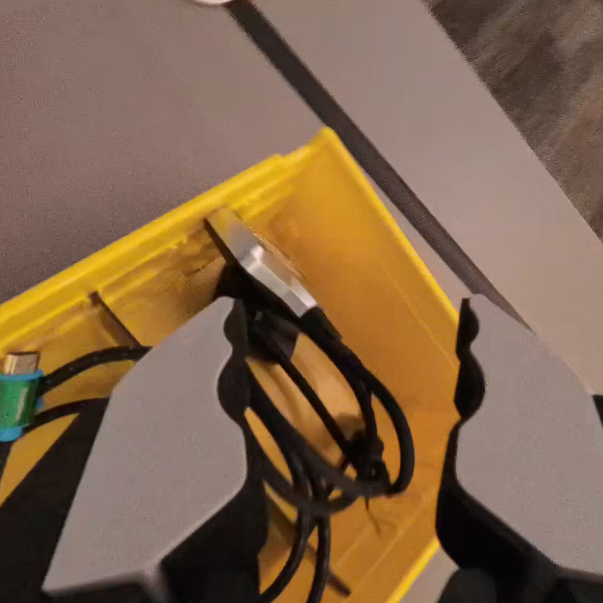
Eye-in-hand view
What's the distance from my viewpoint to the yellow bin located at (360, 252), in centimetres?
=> 29.0
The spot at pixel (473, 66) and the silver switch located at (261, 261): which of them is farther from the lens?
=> spot at pixel (473, 66)
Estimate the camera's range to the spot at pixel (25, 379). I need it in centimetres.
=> 21.9
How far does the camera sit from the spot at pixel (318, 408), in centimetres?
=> 28.6
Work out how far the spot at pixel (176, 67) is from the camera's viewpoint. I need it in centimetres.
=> 34.9
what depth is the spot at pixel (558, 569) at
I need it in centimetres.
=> 5.6
